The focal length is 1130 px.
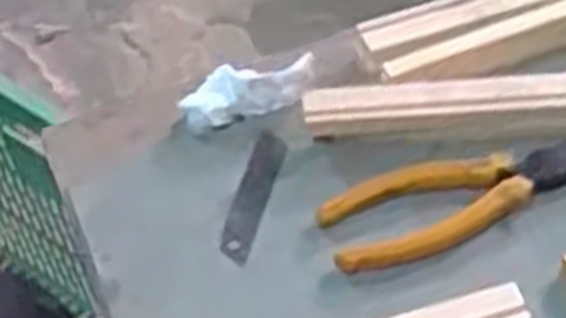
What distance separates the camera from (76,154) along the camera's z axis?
0.63 metres

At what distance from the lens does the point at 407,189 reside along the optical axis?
577 millimetres

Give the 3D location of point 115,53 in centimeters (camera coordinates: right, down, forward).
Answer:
(-20.0, -12.7, 140.0)

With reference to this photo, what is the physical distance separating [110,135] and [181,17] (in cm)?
77.9

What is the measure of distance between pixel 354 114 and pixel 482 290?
0.12m

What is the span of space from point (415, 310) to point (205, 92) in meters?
0.17

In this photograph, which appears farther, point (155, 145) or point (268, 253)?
point (155, 145)

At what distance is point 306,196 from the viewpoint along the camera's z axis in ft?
1.92

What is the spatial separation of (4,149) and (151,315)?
461 millimetres

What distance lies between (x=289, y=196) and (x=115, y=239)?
0.09 meters

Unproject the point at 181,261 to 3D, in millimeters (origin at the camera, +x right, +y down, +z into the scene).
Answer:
(-50, 52, 572)

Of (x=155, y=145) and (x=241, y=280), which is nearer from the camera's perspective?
(x=241, y=280)

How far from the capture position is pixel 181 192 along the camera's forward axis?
59.8cm

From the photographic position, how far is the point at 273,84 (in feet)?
2.03

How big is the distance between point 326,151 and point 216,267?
89 millimetres

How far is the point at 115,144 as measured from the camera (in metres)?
0.63

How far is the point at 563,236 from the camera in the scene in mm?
545

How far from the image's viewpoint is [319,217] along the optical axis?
1.885 feet

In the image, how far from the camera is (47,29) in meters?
1.40

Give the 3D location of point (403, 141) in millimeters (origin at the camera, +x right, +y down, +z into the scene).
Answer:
(64, -9, 596)
